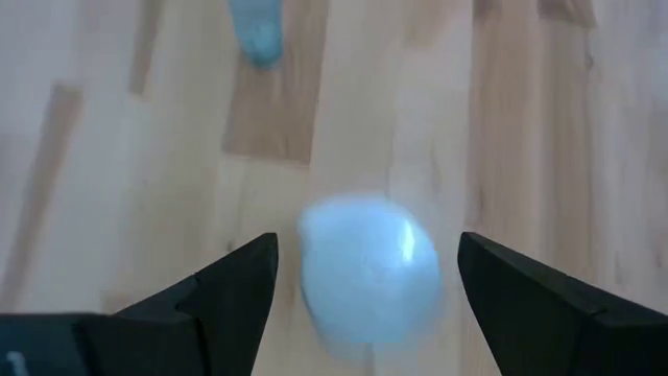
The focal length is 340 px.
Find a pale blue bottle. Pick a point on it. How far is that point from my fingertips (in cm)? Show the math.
Where the fingertips would meet: at (370, 250), depth ≈ 10.9 cm
Pale blue bottle: at (265, 50), depth ≈ 18.2 cm
Ahead = object depth - fingertip depth = 18.2 - 10.9 = 7.3 cm
Right of the fingertips ≈ -4.9 cm
Down from the fingertips ≈ -9.5 cm
Distance = √(ahead² + right² + down²) = √(7.3² + (-4.9)² + (-9.5)²) = 12.9 cm
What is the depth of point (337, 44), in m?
0.201
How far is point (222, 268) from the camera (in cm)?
7.7
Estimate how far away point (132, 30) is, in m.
0.190
